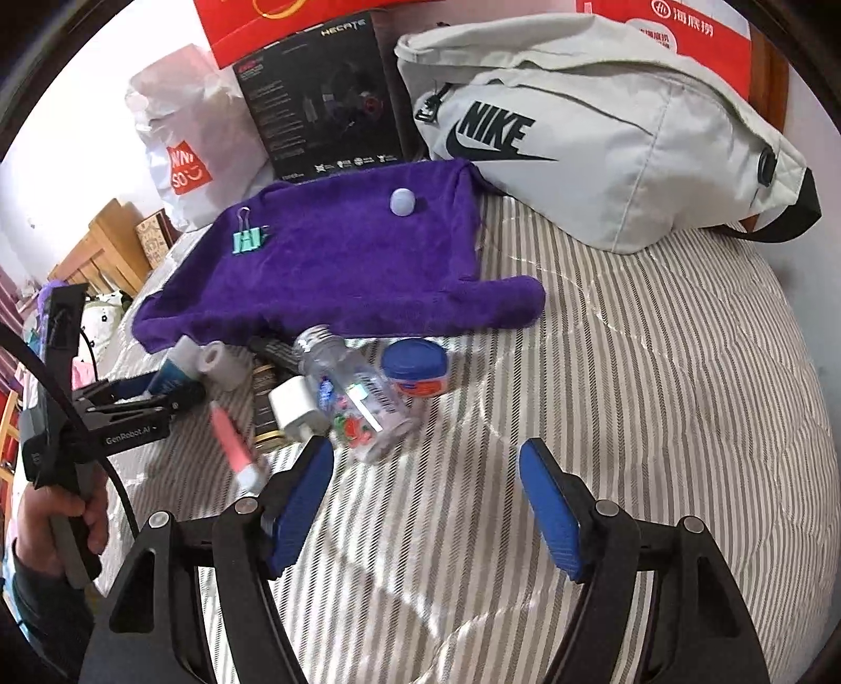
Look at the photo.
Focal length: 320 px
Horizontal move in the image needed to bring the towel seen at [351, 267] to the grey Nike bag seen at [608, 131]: right.
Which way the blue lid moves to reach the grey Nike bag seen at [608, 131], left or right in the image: right.
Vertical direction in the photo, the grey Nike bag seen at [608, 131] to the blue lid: down.
